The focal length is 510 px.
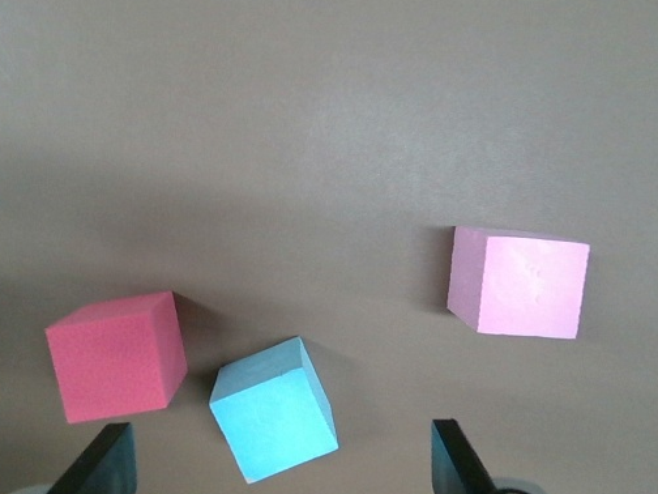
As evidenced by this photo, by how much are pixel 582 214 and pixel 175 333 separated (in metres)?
0.294

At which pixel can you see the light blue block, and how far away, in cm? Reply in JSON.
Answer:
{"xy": [273, 408], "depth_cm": 29.8}

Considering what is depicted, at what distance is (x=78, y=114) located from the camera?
32.6cm

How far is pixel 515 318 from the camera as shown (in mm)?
302

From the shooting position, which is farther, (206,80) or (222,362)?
(222,362)

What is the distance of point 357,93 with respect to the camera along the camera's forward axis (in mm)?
336

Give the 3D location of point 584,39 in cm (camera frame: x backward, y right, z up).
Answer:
(-34.1, 17.2, 14.0)

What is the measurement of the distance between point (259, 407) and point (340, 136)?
0.180m

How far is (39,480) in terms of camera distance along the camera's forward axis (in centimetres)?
35.7

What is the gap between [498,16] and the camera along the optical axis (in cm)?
33.5

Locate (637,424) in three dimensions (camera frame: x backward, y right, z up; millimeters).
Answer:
(-382, 232, -133)

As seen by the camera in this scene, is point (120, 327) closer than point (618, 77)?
Yes

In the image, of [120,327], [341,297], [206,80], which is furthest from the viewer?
[341,297]

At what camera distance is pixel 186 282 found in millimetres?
346

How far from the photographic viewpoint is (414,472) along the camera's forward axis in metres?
0.376

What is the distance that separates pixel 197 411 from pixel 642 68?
39.0cm

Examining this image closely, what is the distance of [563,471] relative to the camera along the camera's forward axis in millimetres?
384

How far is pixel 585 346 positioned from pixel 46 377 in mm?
387
